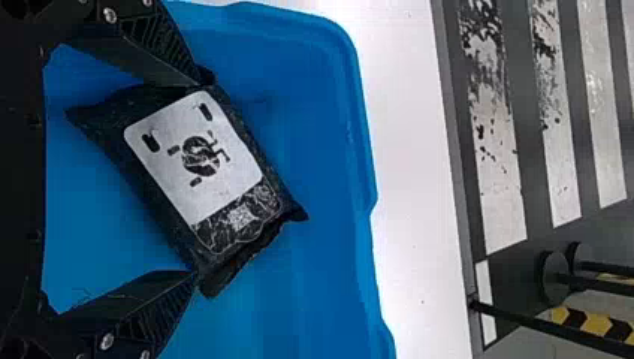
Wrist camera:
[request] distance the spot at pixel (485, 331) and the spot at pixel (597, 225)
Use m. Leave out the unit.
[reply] 1.50
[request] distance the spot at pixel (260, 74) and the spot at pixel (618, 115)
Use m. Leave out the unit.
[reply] 3.58
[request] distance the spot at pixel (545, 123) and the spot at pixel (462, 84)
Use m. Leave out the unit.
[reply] 0.84
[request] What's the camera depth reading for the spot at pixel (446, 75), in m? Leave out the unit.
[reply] 1.54
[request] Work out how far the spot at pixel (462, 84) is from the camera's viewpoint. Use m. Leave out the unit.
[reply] 1.62
